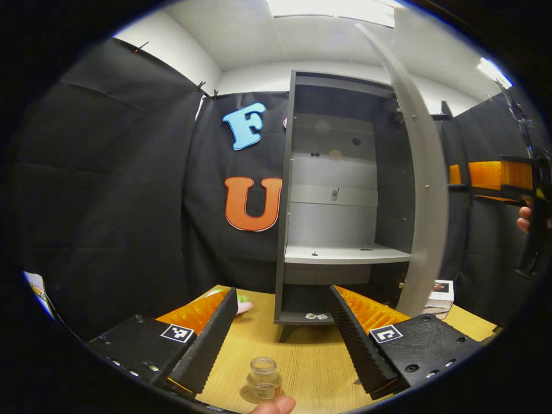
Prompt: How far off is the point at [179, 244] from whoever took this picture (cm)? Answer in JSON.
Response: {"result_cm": 86.9}

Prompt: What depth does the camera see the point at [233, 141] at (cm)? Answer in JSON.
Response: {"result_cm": 89.6}

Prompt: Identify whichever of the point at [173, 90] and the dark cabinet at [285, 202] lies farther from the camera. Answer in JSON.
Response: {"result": "point at [173, 90]"}

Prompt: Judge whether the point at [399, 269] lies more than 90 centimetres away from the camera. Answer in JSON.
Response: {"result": false}

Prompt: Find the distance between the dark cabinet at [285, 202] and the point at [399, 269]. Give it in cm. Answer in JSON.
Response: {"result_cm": 38.3}

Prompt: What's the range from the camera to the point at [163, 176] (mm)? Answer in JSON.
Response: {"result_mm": 758}

